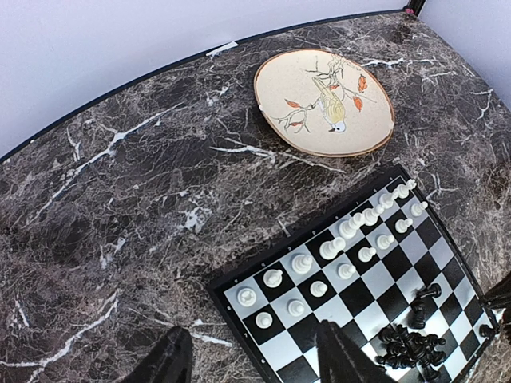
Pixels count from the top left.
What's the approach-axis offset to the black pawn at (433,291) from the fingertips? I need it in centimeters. 11.6 cm
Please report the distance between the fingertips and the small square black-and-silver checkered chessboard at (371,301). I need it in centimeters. 21.4 cm
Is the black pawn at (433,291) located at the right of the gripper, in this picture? yes
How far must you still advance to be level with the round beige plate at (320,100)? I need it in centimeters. 32.1 cm
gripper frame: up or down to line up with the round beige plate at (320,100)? up
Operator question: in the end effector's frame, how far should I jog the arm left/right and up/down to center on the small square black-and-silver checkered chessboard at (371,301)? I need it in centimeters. right 12.6 cm, down 12.0 cm
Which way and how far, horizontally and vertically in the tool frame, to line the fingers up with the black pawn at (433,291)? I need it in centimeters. right 20.3 cm, down 11.2 cm
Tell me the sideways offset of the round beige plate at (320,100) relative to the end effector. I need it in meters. right 0.097 m
